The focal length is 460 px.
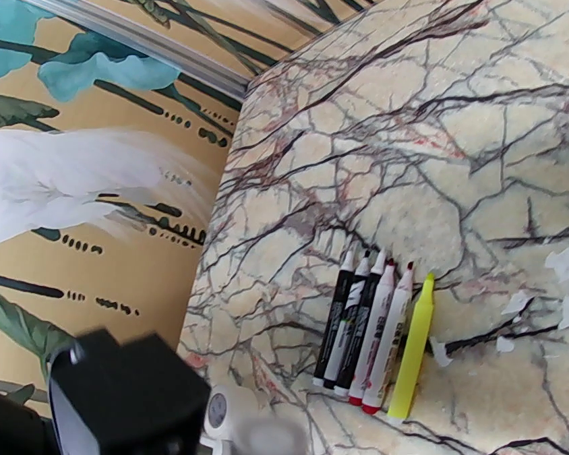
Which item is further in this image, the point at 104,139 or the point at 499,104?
the point at 104,139

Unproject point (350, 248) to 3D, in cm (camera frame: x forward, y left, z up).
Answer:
(45.2, -6.5, -2.1)

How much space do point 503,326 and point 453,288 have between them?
59 millimetres

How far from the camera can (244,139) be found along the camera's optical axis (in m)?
0.755

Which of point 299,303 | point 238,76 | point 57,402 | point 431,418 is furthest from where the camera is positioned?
point 238,76

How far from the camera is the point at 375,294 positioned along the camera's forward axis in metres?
0.385

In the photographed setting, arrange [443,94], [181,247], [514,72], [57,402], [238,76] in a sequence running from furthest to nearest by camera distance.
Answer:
[238,76]
[181,247]
[443,94]
[514,72]
[57,402]

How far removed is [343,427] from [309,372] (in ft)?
0.250

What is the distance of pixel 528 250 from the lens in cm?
28.8

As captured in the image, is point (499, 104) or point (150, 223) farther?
point (150, 223)

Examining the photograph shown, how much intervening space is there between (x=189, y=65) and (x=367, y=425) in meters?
0.724

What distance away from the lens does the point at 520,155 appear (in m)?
0.316

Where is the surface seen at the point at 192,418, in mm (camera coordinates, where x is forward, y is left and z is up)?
(120, 26, -55)

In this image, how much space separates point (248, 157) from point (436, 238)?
417 mm

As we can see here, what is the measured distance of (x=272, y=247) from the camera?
570 mm

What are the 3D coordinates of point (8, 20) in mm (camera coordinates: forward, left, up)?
(642, 499, 378)

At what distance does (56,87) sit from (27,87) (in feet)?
0.176

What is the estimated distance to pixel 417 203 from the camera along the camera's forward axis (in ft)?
1.296

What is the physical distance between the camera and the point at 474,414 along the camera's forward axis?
0.913 feet

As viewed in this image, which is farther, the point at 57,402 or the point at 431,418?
the point at 431,418

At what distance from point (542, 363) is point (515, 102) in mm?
211

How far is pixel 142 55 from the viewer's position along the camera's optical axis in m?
0.795

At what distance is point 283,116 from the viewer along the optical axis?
670 mm
